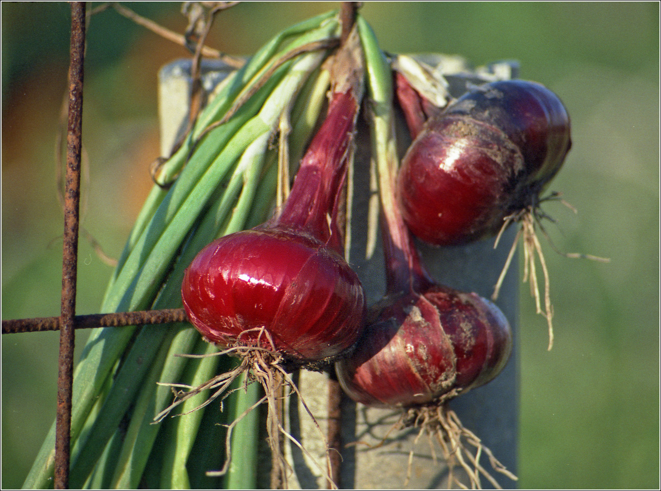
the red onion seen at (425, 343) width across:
7 cm
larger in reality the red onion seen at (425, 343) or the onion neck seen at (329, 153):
The red onion
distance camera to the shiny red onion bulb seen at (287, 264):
31 cm
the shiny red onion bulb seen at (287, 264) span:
10 cm
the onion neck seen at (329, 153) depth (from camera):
36 cm
